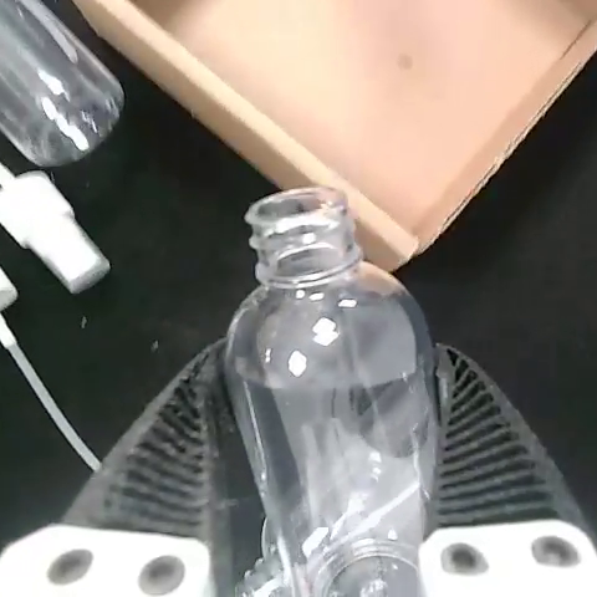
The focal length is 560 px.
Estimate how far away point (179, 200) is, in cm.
22.6
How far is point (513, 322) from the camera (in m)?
0.231
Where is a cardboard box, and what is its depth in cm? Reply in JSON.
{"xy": [396, 102], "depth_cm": 23.9}
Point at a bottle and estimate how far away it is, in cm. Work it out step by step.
Location: (331, 361)
Endpoints: (231, 395), (435, 390)
Size in the image = √((435 − 231)² + (395 − 390)²) = 204 px
Real size ≈ 4.2 cm
Distance = focal length × real size / size in the image = 560 × 4.2 / 204 = 11.5 cm
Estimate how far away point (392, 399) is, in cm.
11.2
